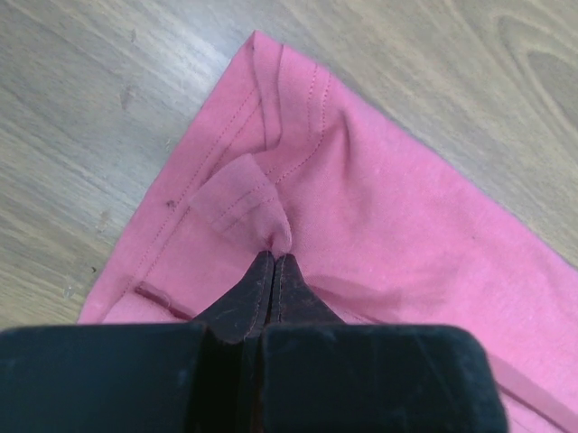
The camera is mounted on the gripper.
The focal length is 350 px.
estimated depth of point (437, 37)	16 centimetres
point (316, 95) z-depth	16 centimetres
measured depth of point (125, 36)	15 centimetres
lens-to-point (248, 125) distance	16 centimetres
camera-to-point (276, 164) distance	17 centimetres
